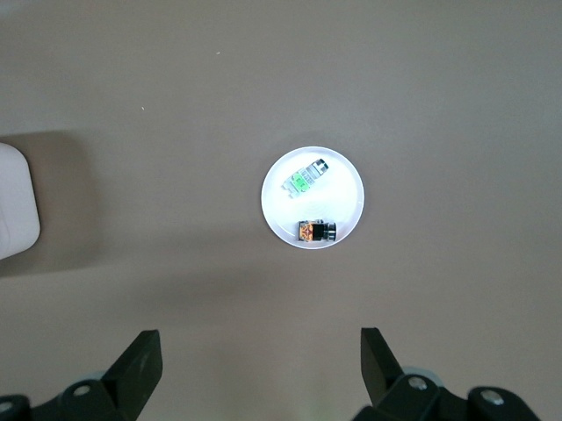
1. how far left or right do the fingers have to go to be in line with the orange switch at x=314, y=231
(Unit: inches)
2.8 in right, roughly.
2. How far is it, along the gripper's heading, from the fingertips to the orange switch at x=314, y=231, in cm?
It's 44.2 cm.
